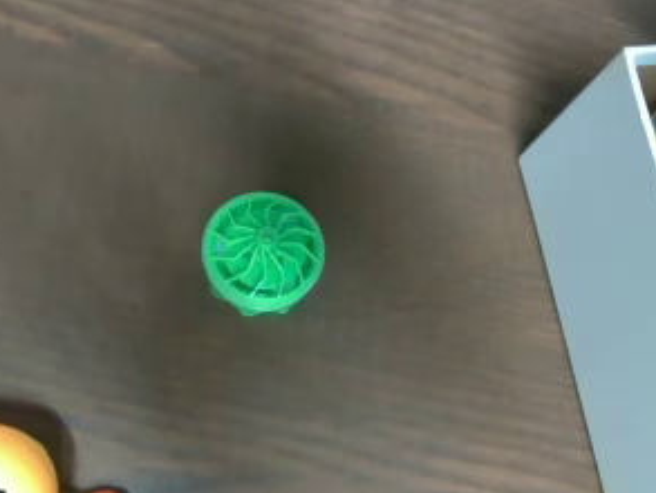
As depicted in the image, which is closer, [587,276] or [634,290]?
[634,290]

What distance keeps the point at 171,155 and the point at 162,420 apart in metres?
0.121

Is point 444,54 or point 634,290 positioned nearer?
point 634,290

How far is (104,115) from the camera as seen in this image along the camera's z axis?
34.3cm

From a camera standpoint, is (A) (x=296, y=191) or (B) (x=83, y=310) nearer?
(B) (x=83, y=310)

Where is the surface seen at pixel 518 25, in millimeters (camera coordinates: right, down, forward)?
(105, -121, 402)

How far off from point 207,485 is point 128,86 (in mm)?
187

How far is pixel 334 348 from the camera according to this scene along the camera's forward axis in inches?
12.84

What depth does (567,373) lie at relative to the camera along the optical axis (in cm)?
34.2

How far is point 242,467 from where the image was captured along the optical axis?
11.94 inches

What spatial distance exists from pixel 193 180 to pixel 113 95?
2.22 inches

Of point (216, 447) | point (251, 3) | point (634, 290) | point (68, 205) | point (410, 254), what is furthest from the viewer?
point (251, 3)

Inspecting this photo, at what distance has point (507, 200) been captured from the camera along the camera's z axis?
0.366 meters

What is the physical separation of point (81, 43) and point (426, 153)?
6.88 inches

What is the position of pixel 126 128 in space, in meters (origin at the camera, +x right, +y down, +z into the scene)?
(-0.093, -0.054, 0.343)

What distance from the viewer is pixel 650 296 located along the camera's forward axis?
0.890 feet

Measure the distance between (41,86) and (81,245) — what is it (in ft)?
0.263

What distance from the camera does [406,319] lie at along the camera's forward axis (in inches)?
13.24

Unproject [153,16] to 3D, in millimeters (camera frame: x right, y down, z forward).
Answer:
(-86, -113, 364)

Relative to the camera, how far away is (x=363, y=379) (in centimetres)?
32.4

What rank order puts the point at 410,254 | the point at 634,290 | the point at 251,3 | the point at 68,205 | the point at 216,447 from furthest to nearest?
the point at 251,3, the point at 410,254, the point at 68,205, the point at 216,447, the point at 634,290

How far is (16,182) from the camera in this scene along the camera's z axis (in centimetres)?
32.6
